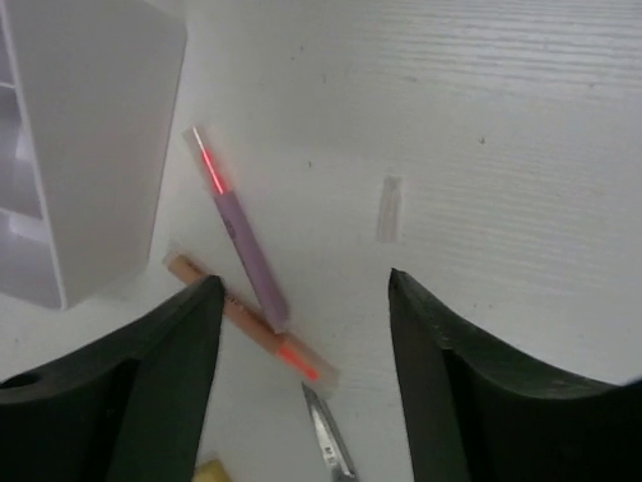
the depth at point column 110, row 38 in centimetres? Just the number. 19.6
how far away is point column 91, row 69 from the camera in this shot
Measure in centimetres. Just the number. 19.0
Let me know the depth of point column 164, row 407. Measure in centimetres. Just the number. 9.7
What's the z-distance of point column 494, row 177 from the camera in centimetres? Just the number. 24.7
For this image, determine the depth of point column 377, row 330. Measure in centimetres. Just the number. 27.3
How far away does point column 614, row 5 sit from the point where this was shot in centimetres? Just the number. 22.3
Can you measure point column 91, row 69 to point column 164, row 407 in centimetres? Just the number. 14.6
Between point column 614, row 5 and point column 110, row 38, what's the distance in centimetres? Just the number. 22.2
